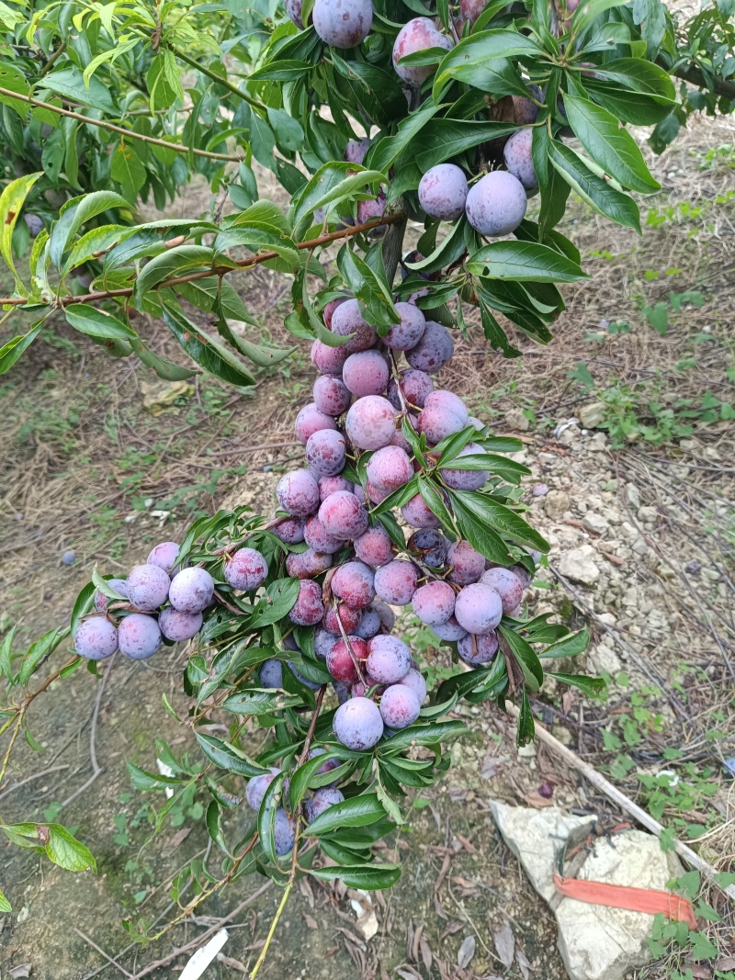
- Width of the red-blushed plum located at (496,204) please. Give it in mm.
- about 44 millimetres
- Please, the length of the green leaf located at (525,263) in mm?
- about 77 millimetres
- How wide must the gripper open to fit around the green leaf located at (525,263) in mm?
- about 26 millimetres
